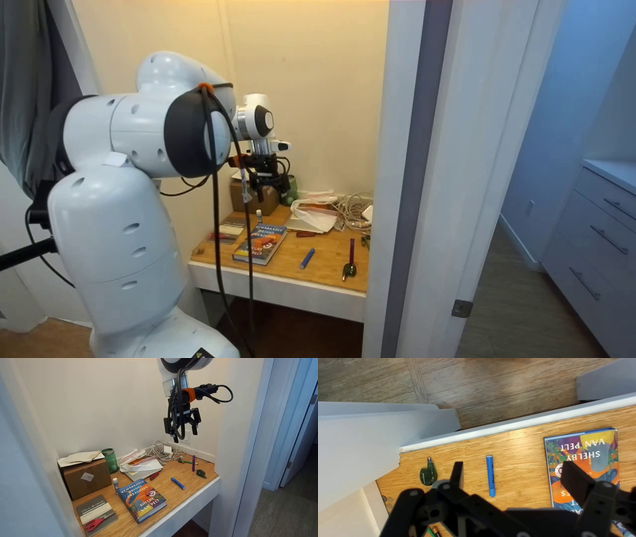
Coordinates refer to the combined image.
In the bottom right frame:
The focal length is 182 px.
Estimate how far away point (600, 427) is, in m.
0.445
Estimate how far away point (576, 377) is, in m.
1.059
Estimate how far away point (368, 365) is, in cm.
127.5
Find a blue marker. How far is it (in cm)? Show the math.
Position in the image: (490, 476)
Edge pixels: (488, 455), (492, 497)
Apparent size = √((492 − 488)² + (497 − 455)²) = 42 px
Physical size ≈ 12.3 cm
Distance = focal length × physical size / apparent size = 182 × 12.3 / 42 = 53.3 cm
